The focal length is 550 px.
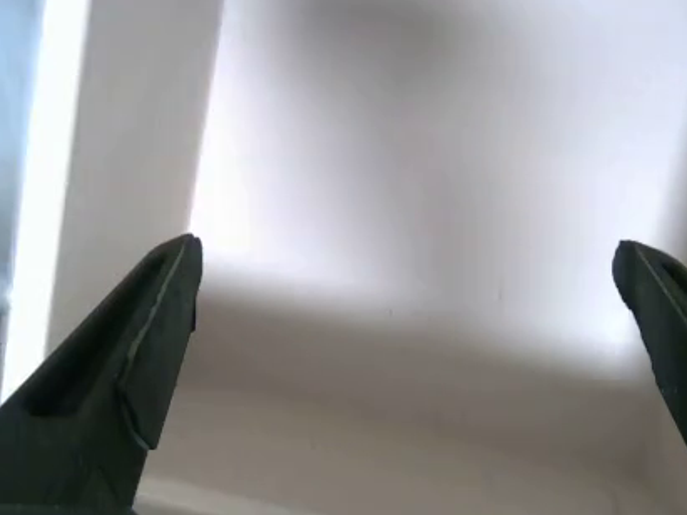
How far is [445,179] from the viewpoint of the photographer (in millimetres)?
331

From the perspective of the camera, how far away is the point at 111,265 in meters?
0.249

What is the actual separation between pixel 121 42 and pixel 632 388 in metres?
0.333

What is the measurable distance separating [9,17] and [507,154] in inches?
26.33

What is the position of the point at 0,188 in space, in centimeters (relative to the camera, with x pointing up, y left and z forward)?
(9.0, 44.5, 73.3)

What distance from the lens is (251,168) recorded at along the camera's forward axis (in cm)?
34.0

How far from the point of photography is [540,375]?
33.5 centimetres

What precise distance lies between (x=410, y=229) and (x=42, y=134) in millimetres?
204

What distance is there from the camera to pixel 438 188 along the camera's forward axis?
0.332 metres

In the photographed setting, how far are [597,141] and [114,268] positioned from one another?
0.269 metres

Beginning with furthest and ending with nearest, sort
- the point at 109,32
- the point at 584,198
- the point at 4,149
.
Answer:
the point at 4,149
the point at 584,198
the point at 109,32

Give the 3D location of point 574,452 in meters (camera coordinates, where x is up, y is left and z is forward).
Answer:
(-0.126, -0.149, 0.342)

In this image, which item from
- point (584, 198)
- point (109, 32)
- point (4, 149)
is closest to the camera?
point (109, 32)

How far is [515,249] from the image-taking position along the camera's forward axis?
1.083 feet

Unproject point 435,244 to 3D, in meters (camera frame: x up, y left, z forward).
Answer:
(0.008, -0.057, 0.337)

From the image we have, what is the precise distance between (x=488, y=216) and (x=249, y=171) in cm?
14.9

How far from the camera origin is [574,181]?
1.047 feet

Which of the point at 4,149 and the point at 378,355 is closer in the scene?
the point at 378,355

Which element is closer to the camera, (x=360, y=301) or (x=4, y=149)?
(x=360, y=301)

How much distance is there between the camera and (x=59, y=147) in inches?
8.12

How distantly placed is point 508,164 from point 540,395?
145 mm

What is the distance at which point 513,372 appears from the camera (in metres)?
0.337

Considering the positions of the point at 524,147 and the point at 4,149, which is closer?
the point at 524,147
